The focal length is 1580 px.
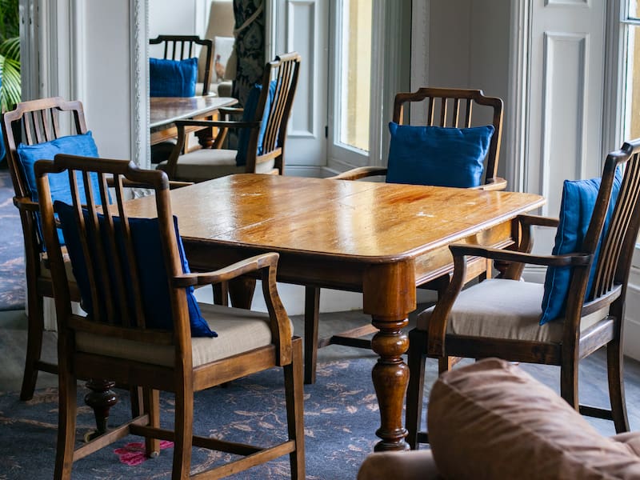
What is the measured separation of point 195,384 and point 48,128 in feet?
7.49

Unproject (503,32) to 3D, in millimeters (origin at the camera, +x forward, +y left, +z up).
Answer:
(7255, -842, 952)

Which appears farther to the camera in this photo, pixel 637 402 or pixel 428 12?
pixel 428 12

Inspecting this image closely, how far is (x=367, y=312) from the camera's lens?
4.15 meters

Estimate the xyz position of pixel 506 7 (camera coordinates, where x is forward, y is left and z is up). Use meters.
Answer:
(7.23, -0.85, 1.06)

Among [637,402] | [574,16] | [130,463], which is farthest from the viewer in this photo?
[574,16]

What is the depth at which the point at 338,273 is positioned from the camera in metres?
4.17

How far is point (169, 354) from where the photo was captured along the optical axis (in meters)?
3.90

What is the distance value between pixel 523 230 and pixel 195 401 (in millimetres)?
1331

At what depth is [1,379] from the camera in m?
6.02

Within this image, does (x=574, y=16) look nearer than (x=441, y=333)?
No

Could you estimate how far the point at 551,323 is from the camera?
171 inches

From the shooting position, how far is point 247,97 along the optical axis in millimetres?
7334

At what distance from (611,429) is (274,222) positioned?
1.43 metres

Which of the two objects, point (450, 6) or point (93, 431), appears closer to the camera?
point (93, 431)

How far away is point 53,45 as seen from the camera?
6.66 m

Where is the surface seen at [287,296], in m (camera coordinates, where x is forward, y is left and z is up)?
(7.44, 0.15, -0.27)

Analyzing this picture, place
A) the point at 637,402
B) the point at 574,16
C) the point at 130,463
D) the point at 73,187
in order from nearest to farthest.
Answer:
the point at 73,187 → the point at 130,463 → the point at 637,402 → the point at 574,16

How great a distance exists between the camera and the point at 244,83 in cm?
742

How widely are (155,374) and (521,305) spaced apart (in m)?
1.16

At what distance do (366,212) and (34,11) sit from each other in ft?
7.70

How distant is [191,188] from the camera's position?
18.4 ft

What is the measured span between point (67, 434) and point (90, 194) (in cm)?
75
